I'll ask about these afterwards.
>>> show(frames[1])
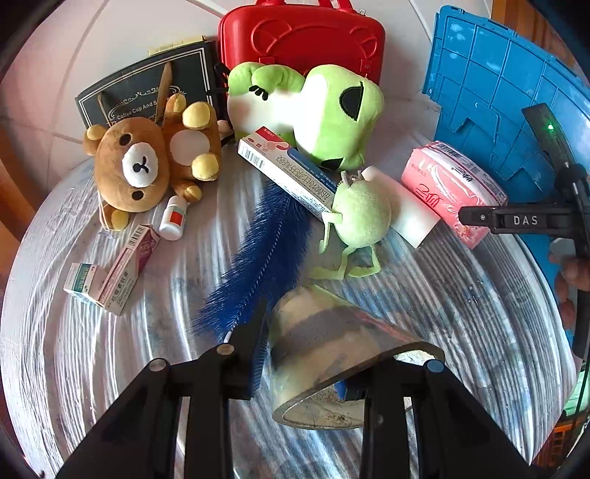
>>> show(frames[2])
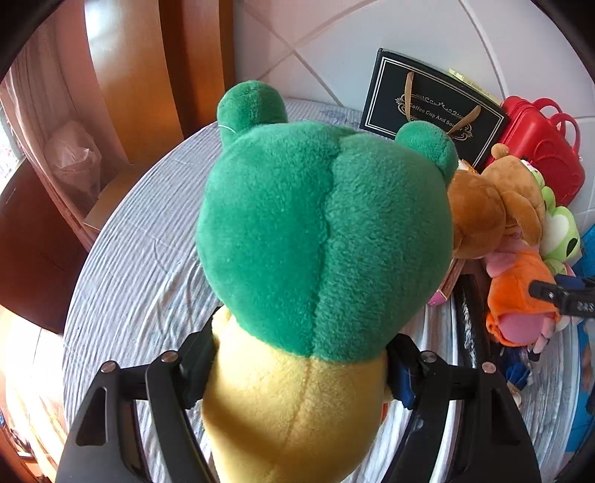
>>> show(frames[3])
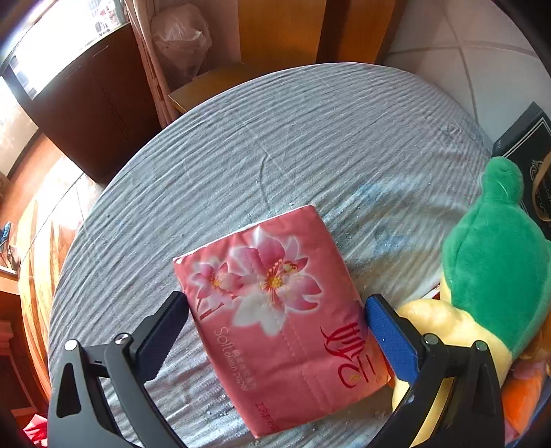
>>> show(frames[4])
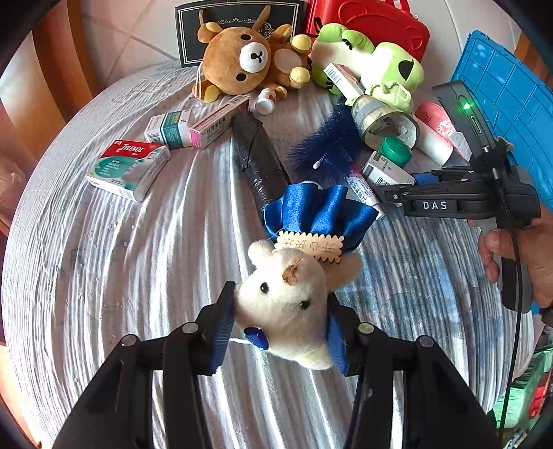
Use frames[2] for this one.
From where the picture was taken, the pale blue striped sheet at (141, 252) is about 23.8 cm away.
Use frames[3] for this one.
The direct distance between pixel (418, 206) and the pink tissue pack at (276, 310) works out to 17.1 cm.
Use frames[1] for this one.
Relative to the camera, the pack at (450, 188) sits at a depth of 18.4 cm.
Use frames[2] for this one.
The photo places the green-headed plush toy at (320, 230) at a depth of 6.1 cm.
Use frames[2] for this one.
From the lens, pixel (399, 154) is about 6.2 cm away.
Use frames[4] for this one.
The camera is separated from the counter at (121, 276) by 15.8 cm.
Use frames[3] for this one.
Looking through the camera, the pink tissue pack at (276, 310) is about 9.8 cm away.
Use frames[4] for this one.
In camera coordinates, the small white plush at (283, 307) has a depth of 8.2 cm.
